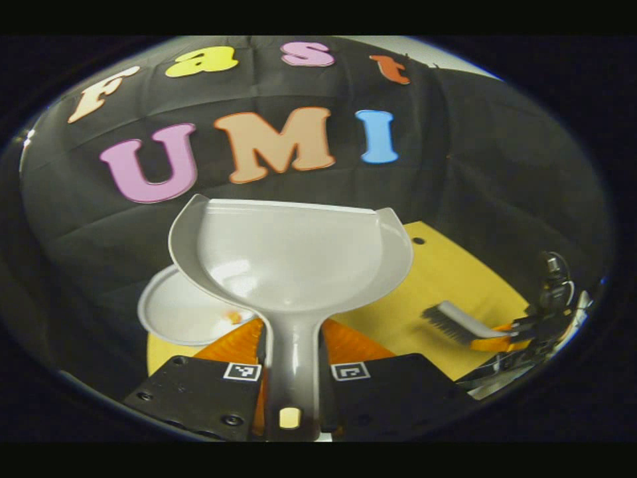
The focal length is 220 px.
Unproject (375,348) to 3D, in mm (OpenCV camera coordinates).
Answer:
(32, 65, 94)

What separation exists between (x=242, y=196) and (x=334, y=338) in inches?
23.15

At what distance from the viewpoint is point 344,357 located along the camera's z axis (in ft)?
0.286

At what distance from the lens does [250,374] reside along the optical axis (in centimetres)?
6.3

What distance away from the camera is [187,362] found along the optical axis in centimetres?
6.1

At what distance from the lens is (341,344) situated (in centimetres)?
10.0

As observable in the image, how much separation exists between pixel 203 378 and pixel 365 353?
0.077m

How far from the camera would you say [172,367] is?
54mm

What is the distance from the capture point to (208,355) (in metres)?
0.077

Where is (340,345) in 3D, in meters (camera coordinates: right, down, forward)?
(0.013, 0.064, 0.099)

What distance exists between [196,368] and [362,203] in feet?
2.345

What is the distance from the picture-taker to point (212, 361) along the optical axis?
6.6 cm

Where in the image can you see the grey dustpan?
(288,255)

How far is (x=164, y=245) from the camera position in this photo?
566 mm
